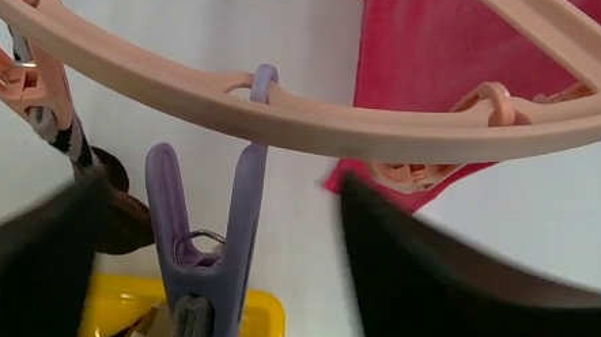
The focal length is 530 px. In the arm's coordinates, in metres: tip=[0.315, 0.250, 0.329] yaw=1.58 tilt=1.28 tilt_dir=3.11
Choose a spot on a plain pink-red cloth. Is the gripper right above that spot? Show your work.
Plain pink-red cloth: at (431, 41)
Where the gripper would land: (218, 176)
Offset right in the image: about 0.198 m
Offset up in the image: about 0.185 m
Image right, in the arm's axes = (cos(yaw), sin(yaw)) = (cos(1.58), sin(1.58)) = (-0.009, 1.000)
Image up, in the arm's axes = (-sin(yaw), cos(yaw)) = (-1.000, -0.009)
Move = offset right * image right + offset up * image up = 0.198 * (-0.009, 1.000) + 0.185 * (-1.000, -0.009) = (-0.187, 0.196) m
Goal = tip + move = (0.315, 0.250) + (-0.187, 0.196) = (0.128, 0.446) m
Length of the move = sqrt((-0.187)^2 + 0.196^2) = 0.271 m
Lined up (within 0.02 m)? 0.271 >= 0.02, so no
